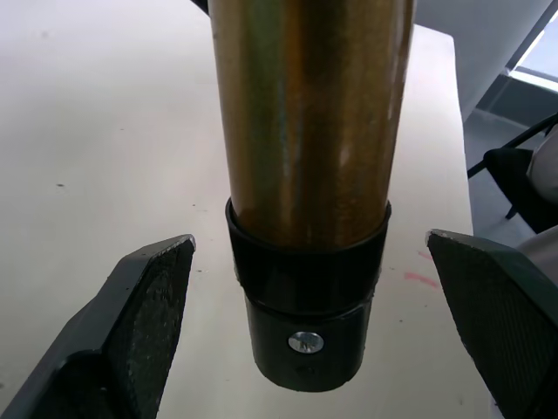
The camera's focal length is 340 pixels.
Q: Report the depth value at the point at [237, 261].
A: 7.7 cm.
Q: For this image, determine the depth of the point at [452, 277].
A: Maybe 8.8 cm.
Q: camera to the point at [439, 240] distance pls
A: It's roughly 9.4 cm from the lens.
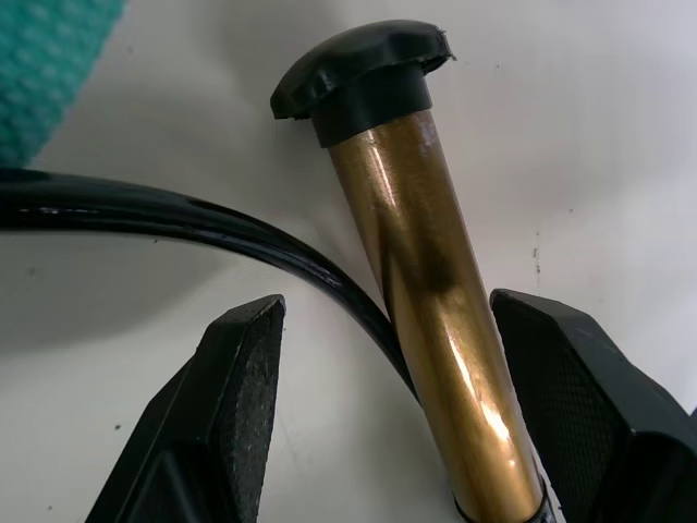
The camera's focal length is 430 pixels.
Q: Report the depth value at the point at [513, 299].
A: 9.1 cm.
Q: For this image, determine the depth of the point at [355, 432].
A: Maybe 13.8 cm.
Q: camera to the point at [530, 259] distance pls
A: It's roughly 19.6 cm from the lens.
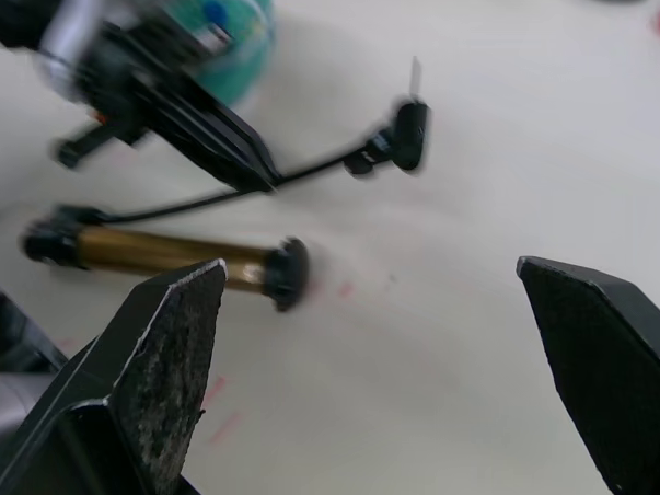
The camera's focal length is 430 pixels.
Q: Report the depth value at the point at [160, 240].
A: 27.5 cm.
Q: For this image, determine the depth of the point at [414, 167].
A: Maybe 20.4 cm.
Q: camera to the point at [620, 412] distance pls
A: It's roughly 6.8 cm from the lens.
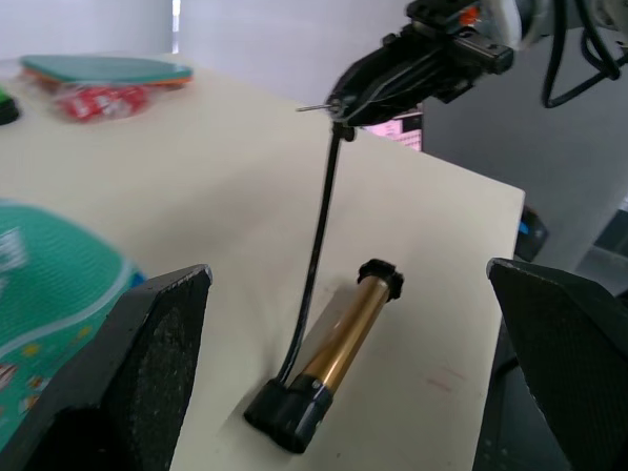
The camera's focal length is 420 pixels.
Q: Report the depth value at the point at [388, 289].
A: 36.1 cm.
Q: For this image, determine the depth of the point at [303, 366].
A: Maybe 30.7 cm.
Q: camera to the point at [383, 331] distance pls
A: It's roughly 35.3 cm from the lens.
